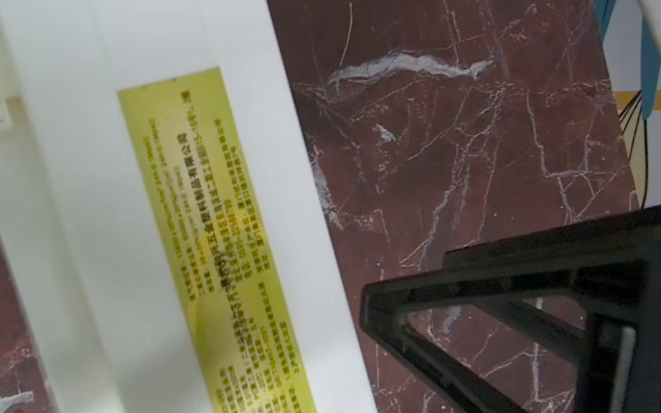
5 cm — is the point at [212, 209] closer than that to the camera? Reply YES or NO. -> NO
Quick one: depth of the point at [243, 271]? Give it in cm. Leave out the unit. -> 13.1
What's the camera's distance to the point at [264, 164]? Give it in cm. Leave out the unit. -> 13.6
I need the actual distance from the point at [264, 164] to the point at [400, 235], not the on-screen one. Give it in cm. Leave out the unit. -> 17.2
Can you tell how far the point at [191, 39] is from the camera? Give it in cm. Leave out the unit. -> 12.4
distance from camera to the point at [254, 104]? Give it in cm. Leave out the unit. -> 13.5
